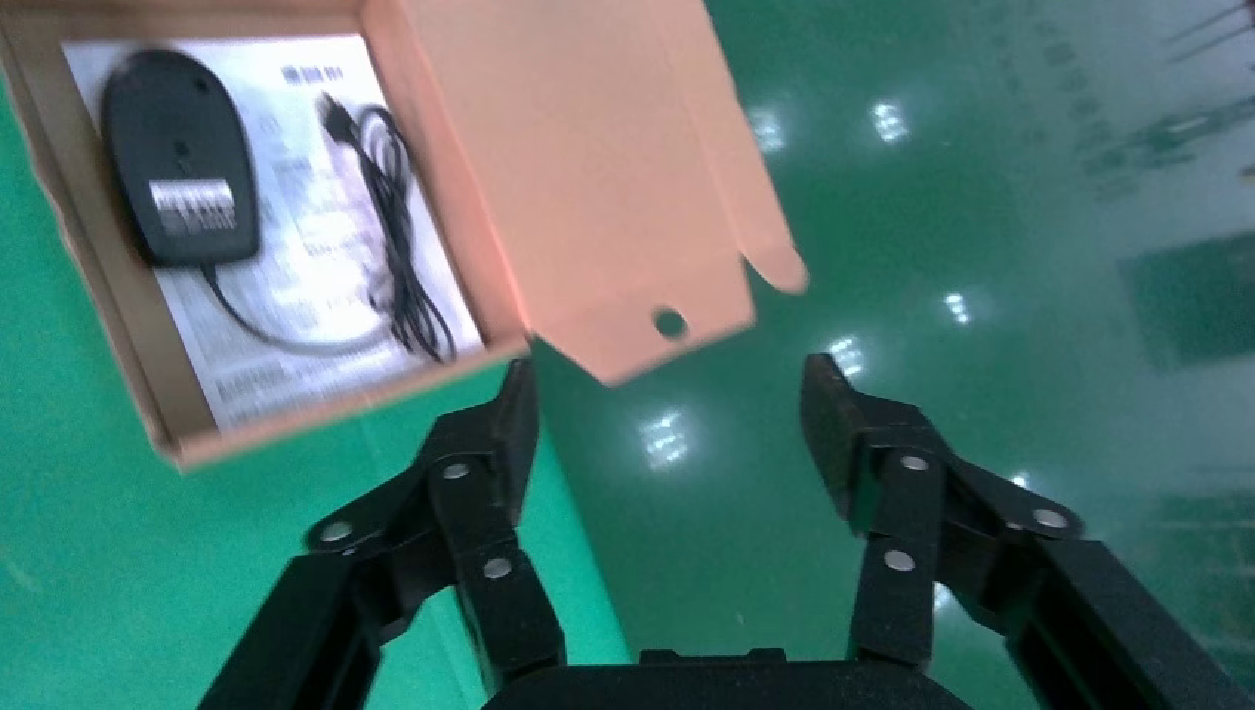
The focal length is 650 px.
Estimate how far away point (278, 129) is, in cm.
36.3
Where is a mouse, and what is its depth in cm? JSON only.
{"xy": [172, 126], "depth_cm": 32.6}
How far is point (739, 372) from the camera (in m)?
0.543
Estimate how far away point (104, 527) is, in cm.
28.5
